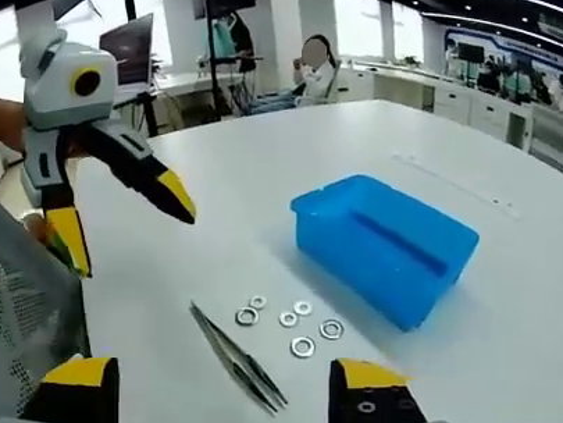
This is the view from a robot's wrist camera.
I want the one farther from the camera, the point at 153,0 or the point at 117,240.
point at 153,0
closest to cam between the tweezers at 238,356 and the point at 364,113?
tweezers at 238,356
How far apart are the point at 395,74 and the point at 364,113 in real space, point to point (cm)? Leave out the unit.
252.7
